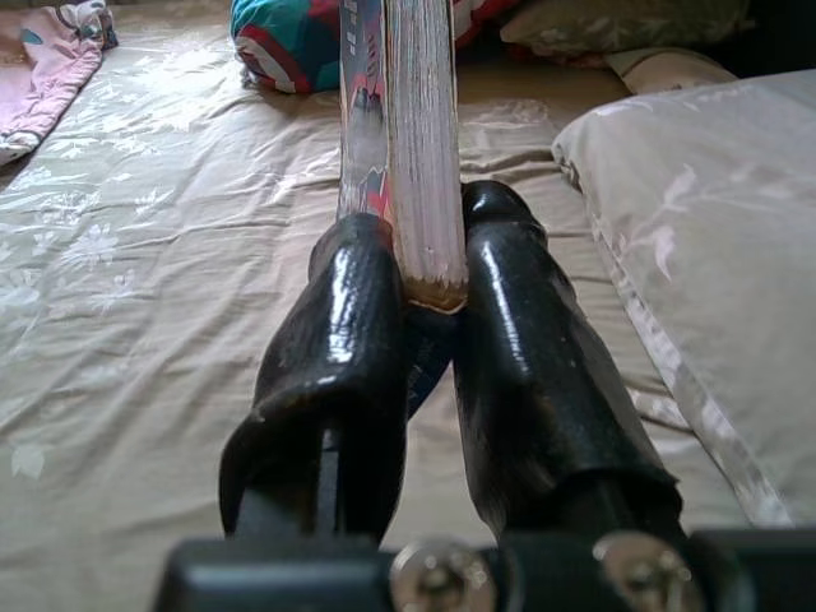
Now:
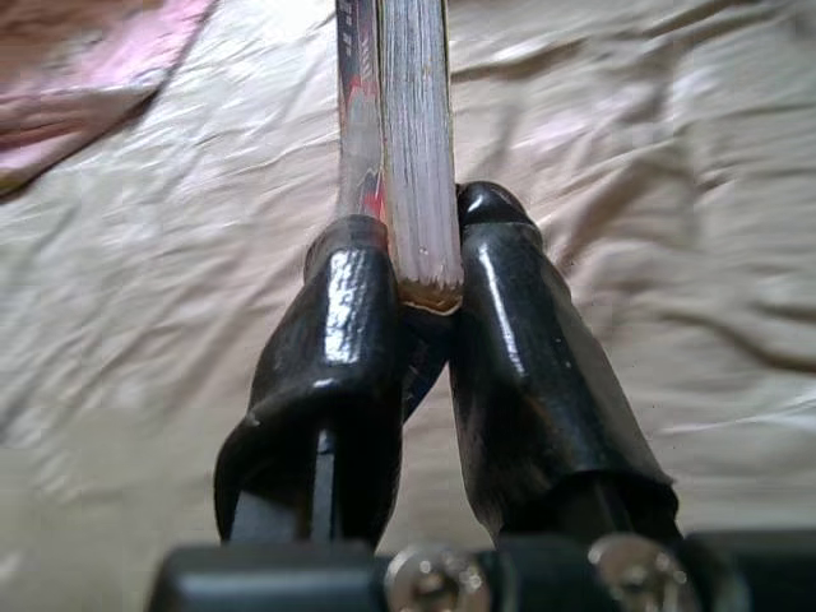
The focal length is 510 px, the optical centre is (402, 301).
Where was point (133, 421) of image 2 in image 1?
[37, 484]
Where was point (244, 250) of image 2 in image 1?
[149, 319]
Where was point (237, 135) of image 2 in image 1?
[130, 209]
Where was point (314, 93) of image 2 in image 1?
[210, 178]
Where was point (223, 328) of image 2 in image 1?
[135, 390]
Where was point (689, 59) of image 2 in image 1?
hidden
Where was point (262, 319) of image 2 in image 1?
[175, 382]
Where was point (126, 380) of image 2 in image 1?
[25, 444]
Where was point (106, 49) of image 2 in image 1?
out of view
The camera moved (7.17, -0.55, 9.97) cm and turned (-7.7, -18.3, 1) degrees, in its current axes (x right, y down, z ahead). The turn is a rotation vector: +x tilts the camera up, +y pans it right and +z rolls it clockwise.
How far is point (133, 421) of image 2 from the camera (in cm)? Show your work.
Match in image 1: (37, 484)
Lens distortion: small
Corrected for the turn = (37, 484) rotated by (7.7, 18.3, -1) degrees = (253, 393)
Disparity in x = 253 - 133 = 120 px
Pixels from centre = 253 - 402 = -149 px
Depth = (focal length × move right - pixels from centre × move ahead) / disparity = (510 × 7.17 - (-149) × 9.97) / 120 = (3656.7 - (-1485.53)) / 120 = 5142.23 / 120 = 42.9 cm
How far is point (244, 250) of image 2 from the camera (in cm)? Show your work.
Match in image 1: (149, 319)
Lens distortion: small
Corrected for the turn = (149, 319) rotated by (7.7, 18.3, -1) degrees = (329, 254)
Disparity in x = 329 - 244 = 85 px
Pixels from centre = 329 - 402 = -73 px
Depth = (focal length × move right - pixels from centre × move ahead) / disparity = (510 × 7.17 - (-73) × 9.97) / 85 = (3656.7 - (-727.81)) / 85 = 4384.51 / 85 = 51.6 cm
